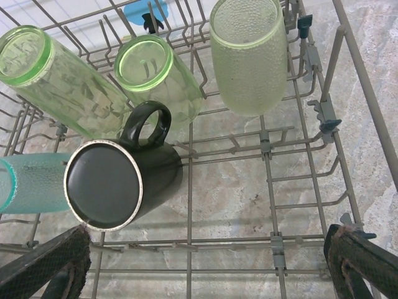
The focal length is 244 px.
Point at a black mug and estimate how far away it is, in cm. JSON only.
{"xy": [115, 183], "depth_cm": 20.5}
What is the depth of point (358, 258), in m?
0.074
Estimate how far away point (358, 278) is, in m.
0.080
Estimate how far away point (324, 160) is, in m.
0.281
